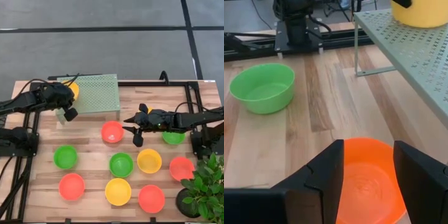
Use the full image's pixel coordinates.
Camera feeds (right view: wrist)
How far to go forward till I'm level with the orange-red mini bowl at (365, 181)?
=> 0.134 meters
